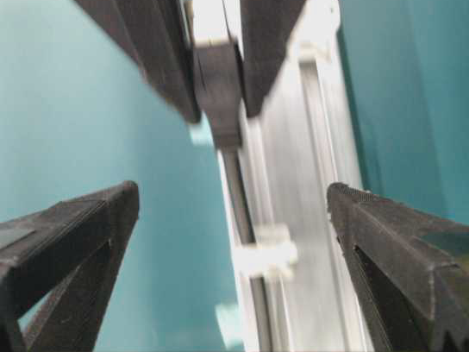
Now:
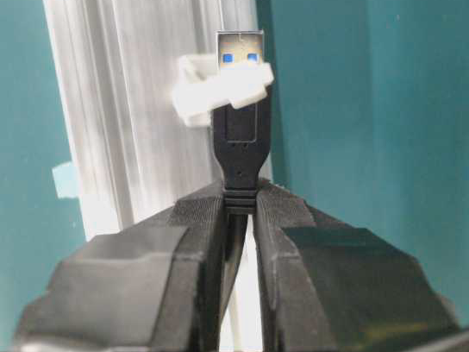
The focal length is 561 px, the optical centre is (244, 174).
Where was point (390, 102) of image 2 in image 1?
[435, 74]
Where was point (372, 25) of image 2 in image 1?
[413, 23]
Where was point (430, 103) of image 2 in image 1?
[466, 74]
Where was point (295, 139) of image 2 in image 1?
[365, 102]
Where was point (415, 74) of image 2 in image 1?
[451, 54]
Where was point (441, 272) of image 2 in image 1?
out of view
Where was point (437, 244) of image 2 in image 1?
out of view
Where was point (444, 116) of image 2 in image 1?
out of view
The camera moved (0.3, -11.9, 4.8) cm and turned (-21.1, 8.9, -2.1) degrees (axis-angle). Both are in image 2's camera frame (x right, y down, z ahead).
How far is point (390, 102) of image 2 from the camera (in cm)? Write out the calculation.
Same point in image 1: (435, 74)
Lens distortion: small
Corrected for the turn = (435, 74) rotated by (21.1, -8.9, 2.1) degrees = (369, -149)
Parallax in y = -149 − 102 = -251 px
Pixels from centre = -149 − 174 = -323 px
Depth = (focal length × move down − pixels from centre × move ahead) ÷ parallax = (561 × (-11.9) − (-323) × 4.8) ÷ (-251) = (-6675.9 − (-1550.4)) ÷ (-251) = -5125.5 ÷ (-251) = 20.4 cm
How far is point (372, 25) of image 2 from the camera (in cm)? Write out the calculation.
Same point in image 1: (413, 23)
Lens distortion: small
Corrected for the turn = (413, 23) rotated by (21.1, -8.9, 2.1) degrees = (353, -218)
Parallax in y = -218 − 25 = -243 px
Pixels from centre = -218 − 174 = -392 px
Depth = (focal length × move down − pixels from centre × move ahead) ÷ parallax = (561 × (-11.9) − (-392) × 4.8) ÷ (-243) = (-6675.9 − (-1881.6)) ÷ (-243) = -4794.3 ÷ (-243) = 19.7 cm
